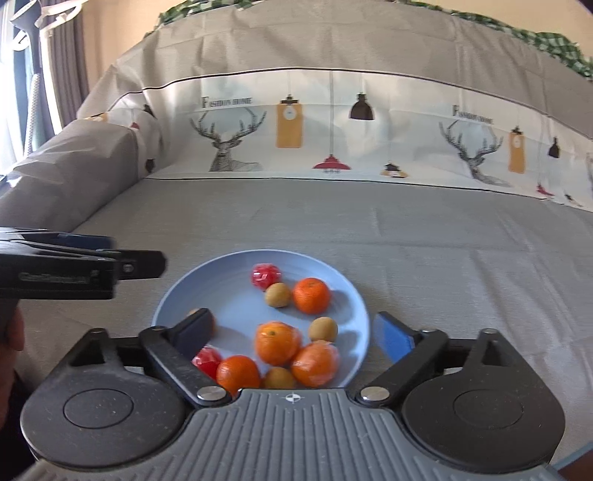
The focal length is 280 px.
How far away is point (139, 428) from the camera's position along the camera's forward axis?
1.62 inches

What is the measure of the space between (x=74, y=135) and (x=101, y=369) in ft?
1.898

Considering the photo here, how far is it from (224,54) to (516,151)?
0.785m

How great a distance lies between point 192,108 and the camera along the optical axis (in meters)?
0.594

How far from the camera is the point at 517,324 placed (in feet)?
0.767

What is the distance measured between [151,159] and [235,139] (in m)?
0.218

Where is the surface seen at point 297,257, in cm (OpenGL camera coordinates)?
(0.4, -0.9, -30.8)

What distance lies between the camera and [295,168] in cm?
57.8

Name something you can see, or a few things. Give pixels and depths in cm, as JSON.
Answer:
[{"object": "covered armrest", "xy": [67, 178], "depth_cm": 34.1}, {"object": "light blue plate", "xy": [208, 292], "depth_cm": 28.9}]

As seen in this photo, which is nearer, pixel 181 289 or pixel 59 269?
pixel 59 269

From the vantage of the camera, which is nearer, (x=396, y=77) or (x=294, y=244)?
(x=294, y=244)

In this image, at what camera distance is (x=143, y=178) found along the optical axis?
0.570 meters

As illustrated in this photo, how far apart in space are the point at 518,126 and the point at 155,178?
927mm

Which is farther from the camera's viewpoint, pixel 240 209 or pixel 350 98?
pixel 350 98

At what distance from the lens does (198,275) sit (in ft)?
0.949

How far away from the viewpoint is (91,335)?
75mm

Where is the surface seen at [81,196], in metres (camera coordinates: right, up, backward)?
(-0.373, 0.093, -0.378)

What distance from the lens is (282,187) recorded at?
0.510 m
